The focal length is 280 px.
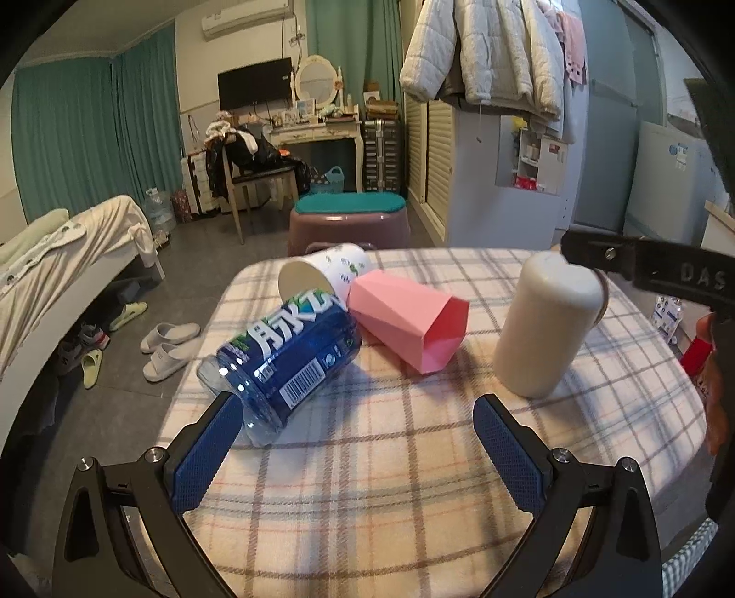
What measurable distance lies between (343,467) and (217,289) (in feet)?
4.519

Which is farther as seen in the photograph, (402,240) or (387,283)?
(402,240)

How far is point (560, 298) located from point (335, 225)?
603mm

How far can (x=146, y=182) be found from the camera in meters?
2.419

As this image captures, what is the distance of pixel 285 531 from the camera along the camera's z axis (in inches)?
5.14

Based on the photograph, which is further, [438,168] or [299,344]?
[438,168]

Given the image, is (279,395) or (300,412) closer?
(279,395)

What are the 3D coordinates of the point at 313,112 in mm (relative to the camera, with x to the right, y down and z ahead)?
(-371, -1736, 1956)

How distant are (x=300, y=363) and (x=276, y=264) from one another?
0.248 meters

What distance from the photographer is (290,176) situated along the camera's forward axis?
1.527 metres

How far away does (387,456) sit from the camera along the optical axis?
0.172 meters

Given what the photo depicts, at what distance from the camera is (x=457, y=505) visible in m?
0.139

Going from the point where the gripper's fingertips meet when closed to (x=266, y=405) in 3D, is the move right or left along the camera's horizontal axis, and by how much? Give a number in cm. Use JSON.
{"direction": "left", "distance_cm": 5.2}

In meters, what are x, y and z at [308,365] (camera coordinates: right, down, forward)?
(-0.030, 0.032, 0.177)

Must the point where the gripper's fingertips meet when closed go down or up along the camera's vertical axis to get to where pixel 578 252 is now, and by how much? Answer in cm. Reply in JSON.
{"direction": "up", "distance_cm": 6.8}

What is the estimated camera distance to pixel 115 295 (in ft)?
4.112

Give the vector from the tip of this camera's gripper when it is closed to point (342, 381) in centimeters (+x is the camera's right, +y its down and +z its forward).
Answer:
(-1.2, 1.9, 9.3)

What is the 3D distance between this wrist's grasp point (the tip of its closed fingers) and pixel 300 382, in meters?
0.054

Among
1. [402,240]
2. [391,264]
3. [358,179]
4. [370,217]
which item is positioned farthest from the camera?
[358,179]

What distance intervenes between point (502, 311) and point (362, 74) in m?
2.588

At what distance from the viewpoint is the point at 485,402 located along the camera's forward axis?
0.097m

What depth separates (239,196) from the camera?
200.7 cm

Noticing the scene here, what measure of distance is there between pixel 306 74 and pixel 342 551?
9.244 ft

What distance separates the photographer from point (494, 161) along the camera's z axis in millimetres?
987

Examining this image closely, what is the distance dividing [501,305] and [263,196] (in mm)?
2557

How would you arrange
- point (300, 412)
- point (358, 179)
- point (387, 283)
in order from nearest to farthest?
point (300, 412) < point (387, 283) < point (358, 179)

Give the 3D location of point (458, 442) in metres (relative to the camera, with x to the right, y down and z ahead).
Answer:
(0.071, 0.089, 0.175)
